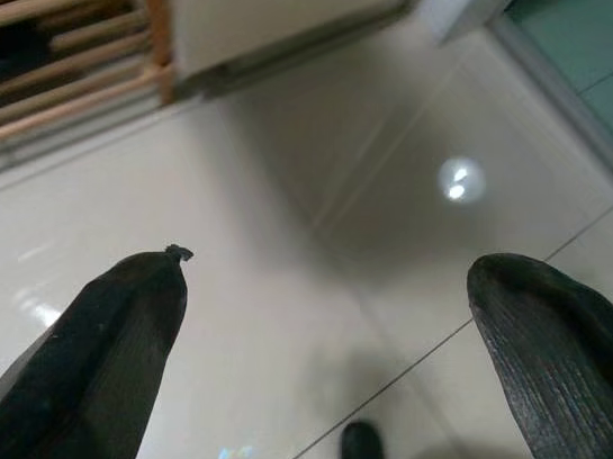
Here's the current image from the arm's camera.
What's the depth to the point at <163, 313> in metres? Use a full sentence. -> The distance from the camera to the point at <163, 313> is 0.083 m.
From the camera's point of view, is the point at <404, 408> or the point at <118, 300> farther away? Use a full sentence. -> Of the point at <118, 300> and the point at <404, 408>, the more distant from the viewpoint is the point at <404, 408>.
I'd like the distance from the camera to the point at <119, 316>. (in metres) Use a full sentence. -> The picture puts the point at <119, 316> at a depth of 0.068 m.
